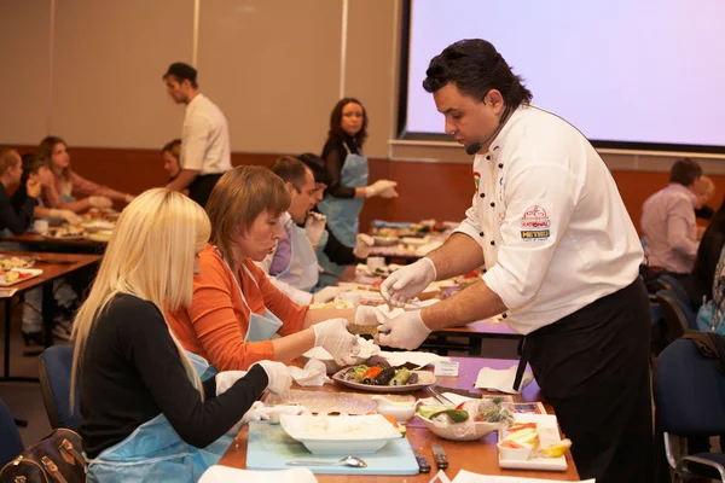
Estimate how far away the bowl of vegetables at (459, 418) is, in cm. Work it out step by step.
Opposite edges: (416, 415), (514, 412)
Actual size ~ 21.2 cm
Size in pixels = sqrt((514 - 416)**2 + (415 - 412)**2) = 98 px
Focal length ~ 950 px
Depth = focal length * actual size / size in pixels = 950 * 21.2 / 98 = 205.5 cm
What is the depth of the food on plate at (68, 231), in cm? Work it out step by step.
Opposite edges: (48, 231), (84, 231)
Actual size ~ 23.6 cm
Size in pixels = 84 - 48 = 36 px
Depth = focal length * actual size / size in pixels = 950 * 23.6 / 36 = 622.8 cm
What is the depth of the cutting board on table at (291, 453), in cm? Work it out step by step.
Opposite edges: (247, 445), (415, 456)
Actual size ~ 33.4 cm
Size in pixels = sqrt((415 - 247)**2 + (456 - 445)**2) = 168 px
Depth = focal length * actual size / size in pixels = 950 * 33.4 / 168 = 188.9 cm
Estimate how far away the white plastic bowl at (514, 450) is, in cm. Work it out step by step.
Opposite edges: (498, 449), (531, 451)
Actual size ~ 6.7 cm
Size in pixels = sqrt((531 - 498)**2 + (451 - 449)**2) = 33 px
Depth = focal length * actual size / size in pixels = 950 * 6.7 / 33 = 192.9 cm
